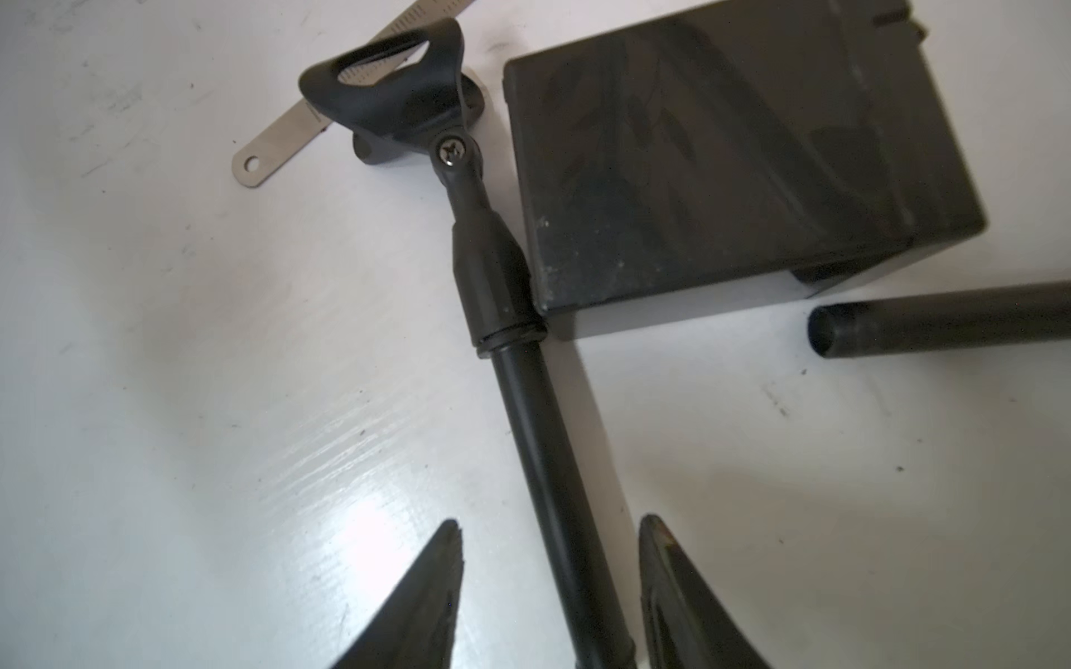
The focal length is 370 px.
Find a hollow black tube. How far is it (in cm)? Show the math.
Pixel: (937, 324)
Edge pixels: (938, 294), (942, 349)
Span in the image = sqrt((942 - 938)^2 + (349 - 294)^2) = 55 px
Physical span: about 1.6 cm
Depth = focal length * physical span / span in the image = 370 * 1.6 / 55 = 10.8 cm
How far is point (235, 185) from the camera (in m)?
0.16
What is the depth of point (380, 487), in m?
0.13
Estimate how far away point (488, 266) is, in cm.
11.9
